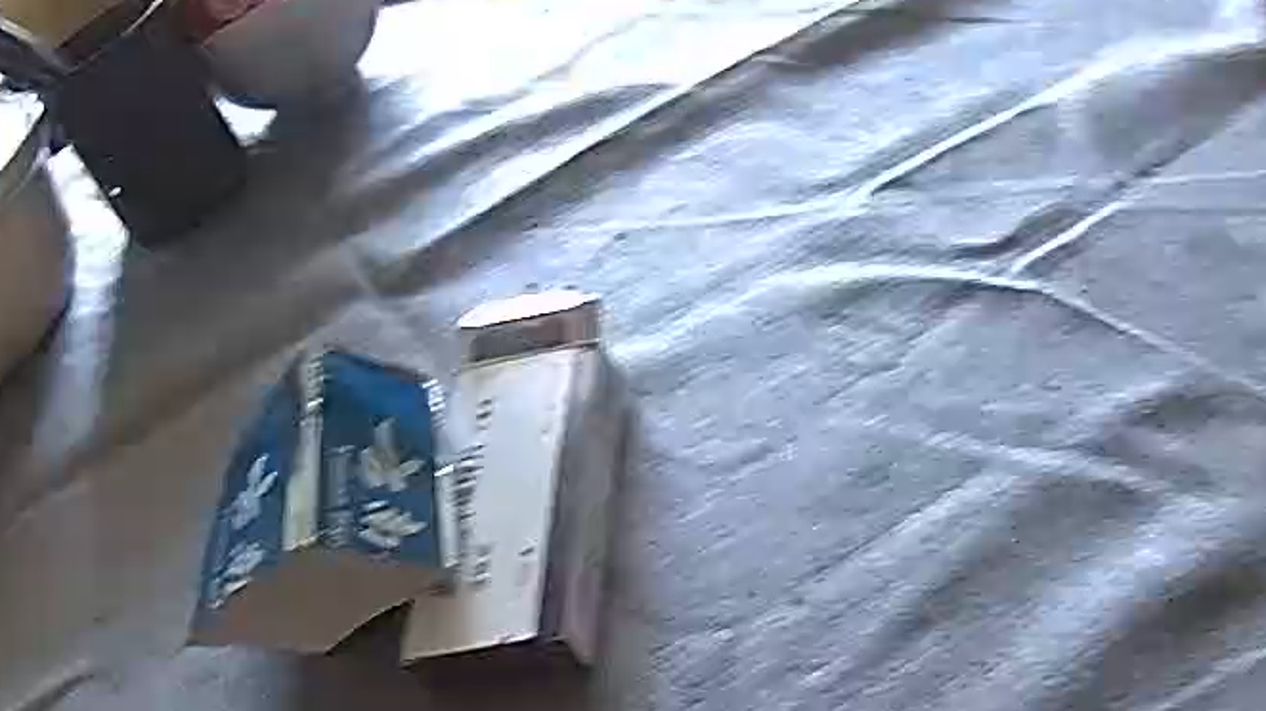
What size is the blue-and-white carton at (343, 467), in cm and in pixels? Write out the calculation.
Physical size ≈ 8.1 cm
Endpoints: (311, 653), (363, 355)
Apparent size = √((363 − 311)² + (653 − 355)²) = 303 px
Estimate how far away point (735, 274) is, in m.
0.372
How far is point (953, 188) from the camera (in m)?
0.374
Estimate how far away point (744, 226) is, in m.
0.388
